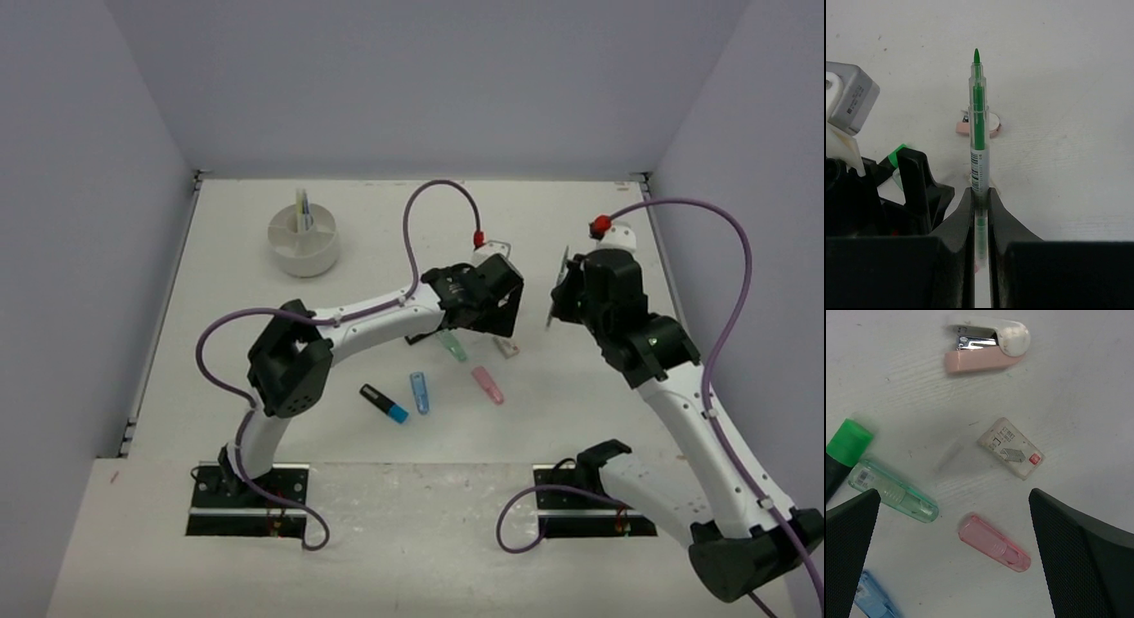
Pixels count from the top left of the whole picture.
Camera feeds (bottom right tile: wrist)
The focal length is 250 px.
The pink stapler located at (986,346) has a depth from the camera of 0.195 m.
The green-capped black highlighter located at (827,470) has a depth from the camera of 0.205 m.
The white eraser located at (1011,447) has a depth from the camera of 0.220 m.
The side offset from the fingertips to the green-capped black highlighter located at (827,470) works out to 0.104 m to the left.
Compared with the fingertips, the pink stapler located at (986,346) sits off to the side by 0.026 m to the right.
